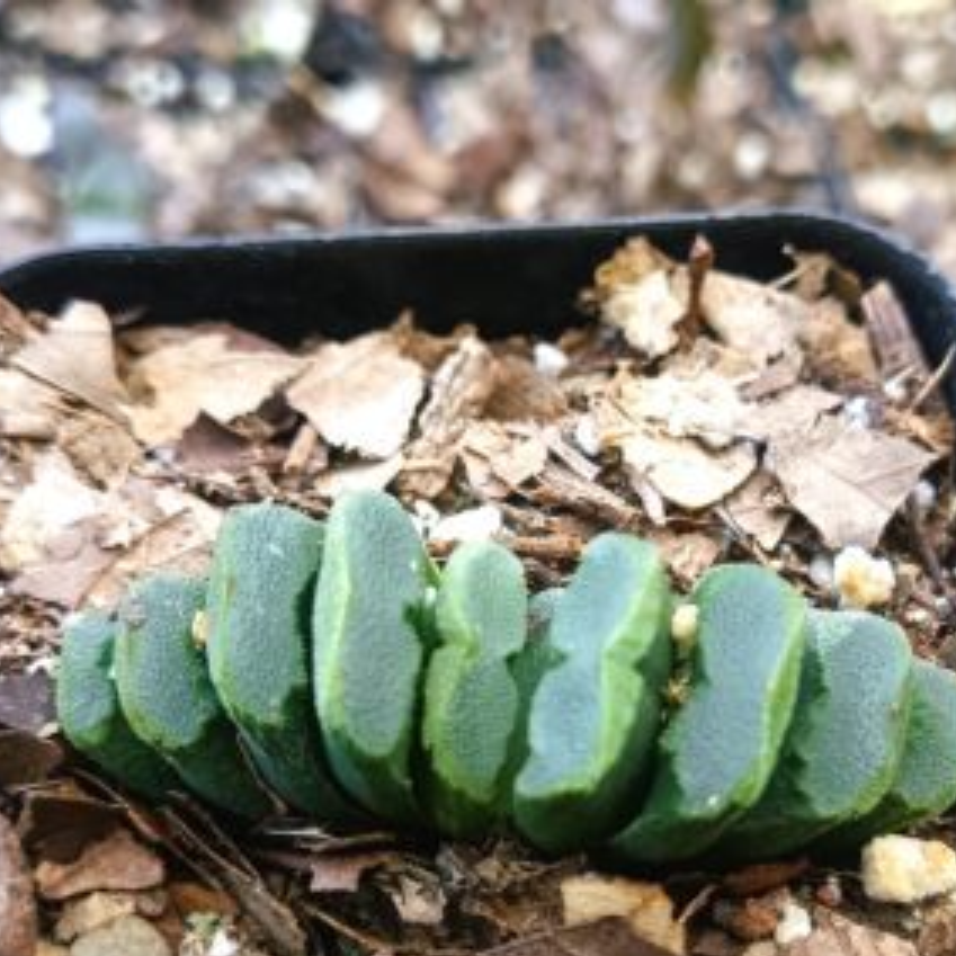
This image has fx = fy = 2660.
From the look of it, the dry plant stem seen at column 231, row 879 is 18.3 cm from the camera.
The distance from the spot at pixel column 734, row 893 to the dry plant stem seen at column 231, row 879 is 3.5 cm.
The vector from the spot at pixel column 461, row 673 to the spot at pixel column 288, row 714 has a length of 1.2 cm.
The depth of the spot at pixel column 734, row 893 is 18.1 cm.
In this photo, of the spot at pixel column 109, row 501 and the spot at pixel column 461, row 673, the one closer to the camera is the spot at pixel column 461, row 673.
Measured from the camera, the spot at pixel column 288, row 714 is 17.1 cm away.
